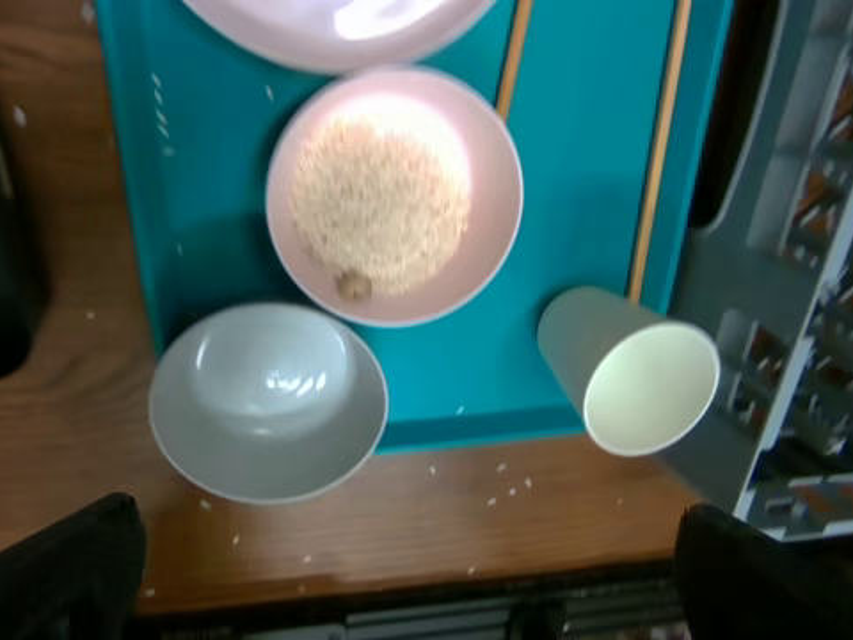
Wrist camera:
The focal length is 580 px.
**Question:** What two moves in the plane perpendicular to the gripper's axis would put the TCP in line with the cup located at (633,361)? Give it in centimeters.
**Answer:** The gripper should go 11.3 cm right and 7.5 cm down.

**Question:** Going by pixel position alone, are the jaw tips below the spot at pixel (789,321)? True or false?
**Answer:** True.

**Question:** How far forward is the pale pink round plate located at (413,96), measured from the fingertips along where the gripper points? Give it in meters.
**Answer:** Approximately 0.217 m.

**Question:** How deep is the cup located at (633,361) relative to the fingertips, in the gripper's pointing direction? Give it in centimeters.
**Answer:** That'd be 18.3 cm.

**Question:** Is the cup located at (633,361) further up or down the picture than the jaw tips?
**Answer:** The cup located at (633,361) is further up in the picture.

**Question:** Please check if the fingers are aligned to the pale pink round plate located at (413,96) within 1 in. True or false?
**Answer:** false

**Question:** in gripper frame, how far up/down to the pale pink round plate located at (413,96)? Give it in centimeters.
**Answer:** It's 4.8 cm up.

